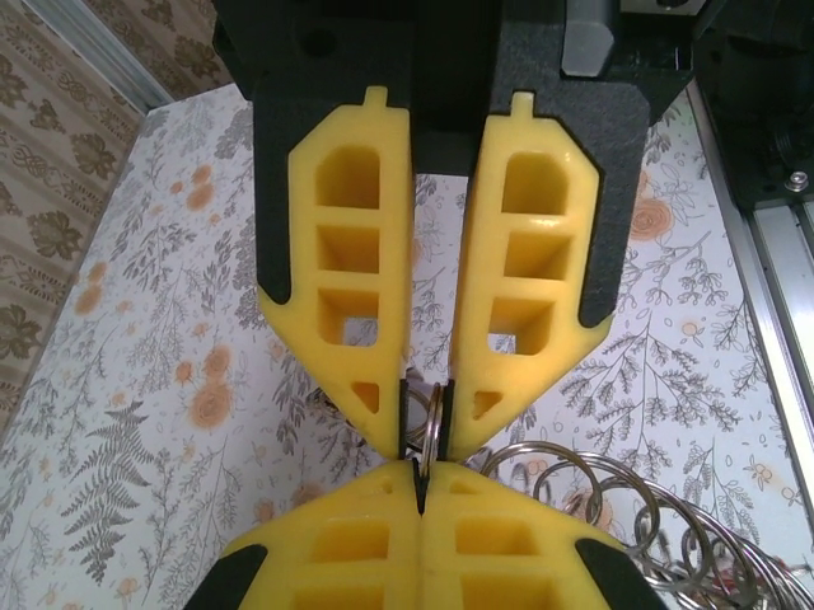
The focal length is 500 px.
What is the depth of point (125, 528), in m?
0.420
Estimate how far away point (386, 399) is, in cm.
8.8
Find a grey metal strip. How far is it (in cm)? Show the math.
Position in the image: (71, 19)
Edge pixels: (87, 61), (113, 34)
Apparent span = sqrt((113 - 87)^2 + (61 - 34)^2) = 37 px
Actual span: about 5.5 cm
Depth = focal length * actual span / apparent span = 500 * 5.5 / 37 = 74.3 cm
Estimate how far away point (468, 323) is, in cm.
8.5
